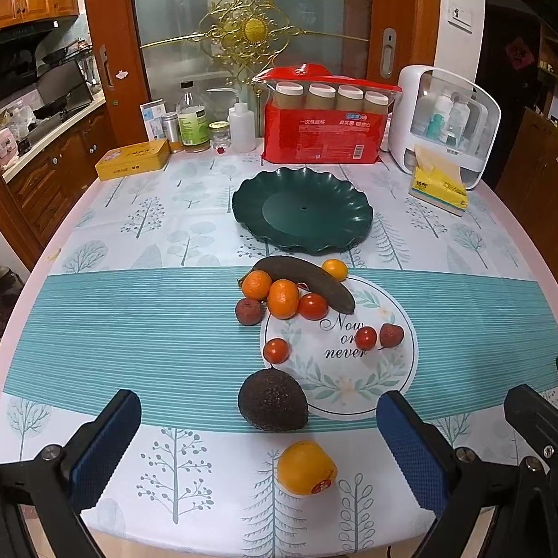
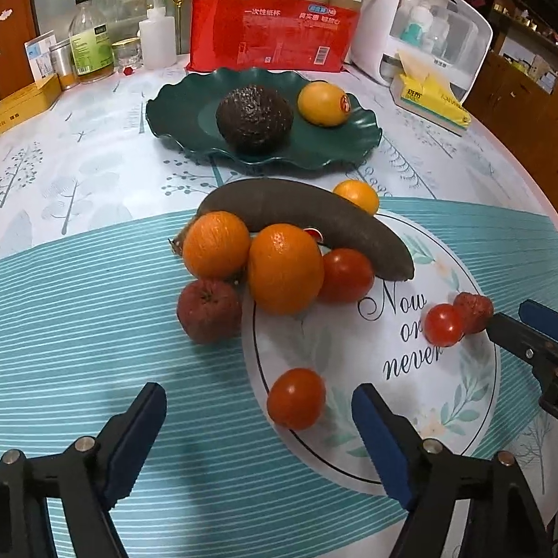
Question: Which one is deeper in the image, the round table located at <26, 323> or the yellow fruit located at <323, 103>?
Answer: The yellow fruit.

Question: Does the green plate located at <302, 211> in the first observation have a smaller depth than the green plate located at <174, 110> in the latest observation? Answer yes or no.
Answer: No.

